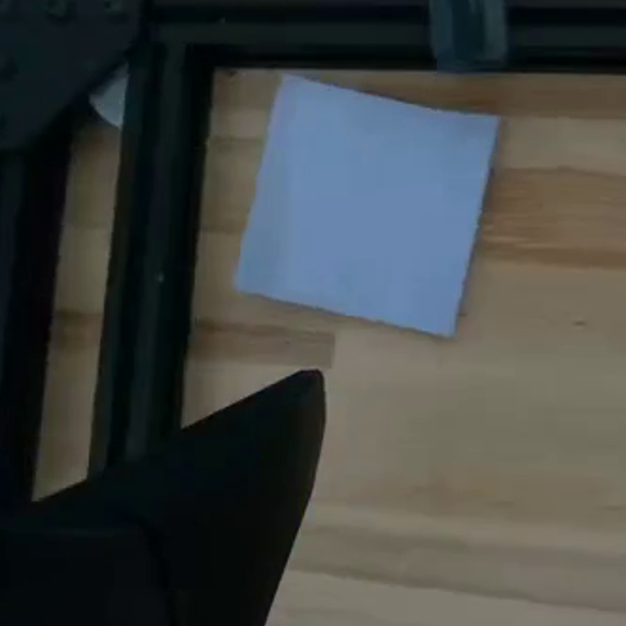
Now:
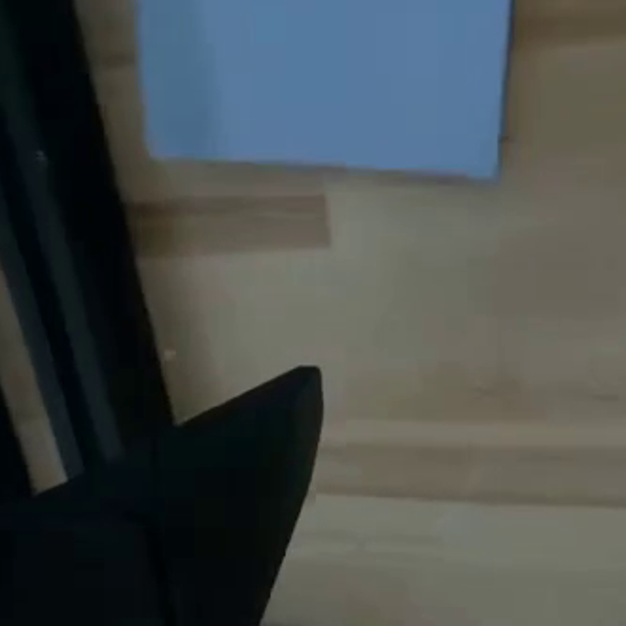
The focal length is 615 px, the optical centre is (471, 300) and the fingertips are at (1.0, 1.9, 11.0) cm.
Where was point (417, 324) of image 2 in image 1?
[382, 432]
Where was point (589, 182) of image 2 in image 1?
[513, 348]
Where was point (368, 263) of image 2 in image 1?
[356, 383]
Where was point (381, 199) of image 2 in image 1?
[374, 341]
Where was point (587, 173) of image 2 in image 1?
[513, 342]
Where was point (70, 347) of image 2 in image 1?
[127, 412]
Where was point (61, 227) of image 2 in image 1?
[155, 327]
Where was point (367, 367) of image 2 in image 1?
[339, 460]
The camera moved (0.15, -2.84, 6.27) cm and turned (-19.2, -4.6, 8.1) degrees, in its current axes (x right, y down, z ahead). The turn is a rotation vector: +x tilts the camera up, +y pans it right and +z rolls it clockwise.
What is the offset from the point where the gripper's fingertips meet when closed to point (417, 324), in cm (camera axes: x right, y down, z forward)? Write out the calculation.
Same point in image 1: (382, 432)
Lens distortion: small
Without the rotation = (382, 432) rotated by (19.2, 4.6, -8.1) degrees = (438, 231)
Disparity in y = 231 − 324 = -93 px
Pixels from centre = 231 − 300 = -69 px
Depth = (focal length × move down − pixels from centre × move ahead) ÷ disparity = (615 × (-2.84) − (-69) × 6.27) ÷ (-93) = (-1746.6 − (-432.63)) ÷ (-93) = -1313.97 ÷ (-93) = 14.1 cm
Right of the camera = (x − centre x) × depth ÷ focal length = (417 − 471) × 14.1 ÷ 615 = -1.2 cm
Down from the camera = (y − centre y) × depth ÷ focal length = (324 − 300) × 14.1 ÷ 615 = 0.6 cm
Offset = (right, down, depth) − fingertips = (-1.2, 0.6, 14.1) − (1.0, 1.9, 11.0) = (-2.2, -1.3, 3.1) cm
Between the fingers? no
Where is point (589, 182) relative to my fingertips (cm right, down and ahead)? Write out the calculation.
Same point in image 1: (513, 348)
Lens distortion: small
Without the rotation = (513, 348) rotated by (19.2, 4.6, -8.1) degrees = (557, 128)
Disparity in y = 128 − 182 = -54 px
Pixels from centre = 128 − 300 = -172 px
Depth = (focal length × move down − pixels from centre × move ahead) ÷ disparity = (615 × (-2.84) − (-172) × 6.27) ÷ (-54) = (-1746.6 − (-1078.44)) ÷ (-54) = -668.16 ÷ (-54) = 12.4 cm
Right of the camera = (x − centre x) × depth ÷ focal length = (589 − 471) × 12.4 ÷ 615 = 2.4 cm
Down from the camera = (y − centre y) × depth ÷ focal length = (182 − 300) × 12.4 ÷ 615 = -2.4 cm
Offset = (right, down, depth) − fingertips = (2.4, -2.4, 12.4) − (1.0, 1.9, 11.0) = (1.4, -4.3, 1.4) cm
Between the fingers? no
